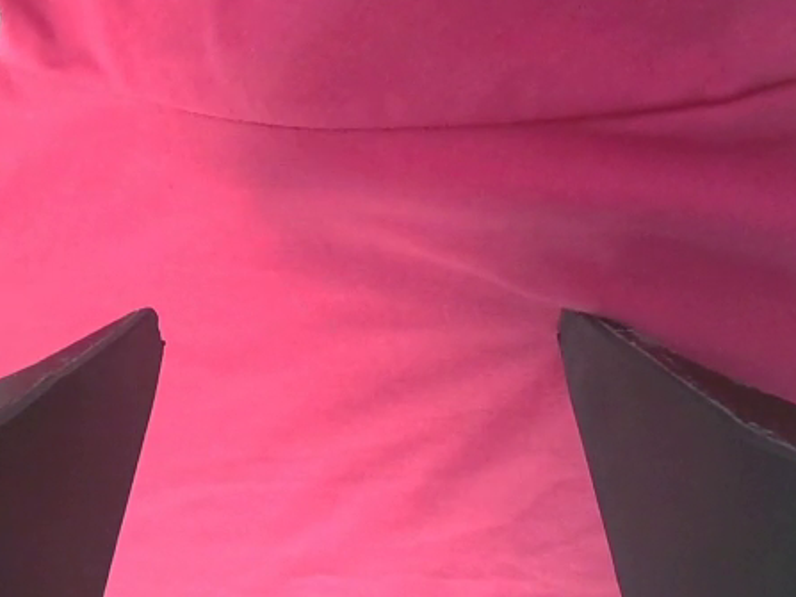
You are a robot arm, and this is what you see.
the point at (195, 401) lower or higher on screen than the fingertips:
Lower.
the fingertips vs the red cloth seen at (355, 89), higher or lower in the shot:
Lower.
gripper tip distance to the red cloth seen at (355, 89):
50mm.
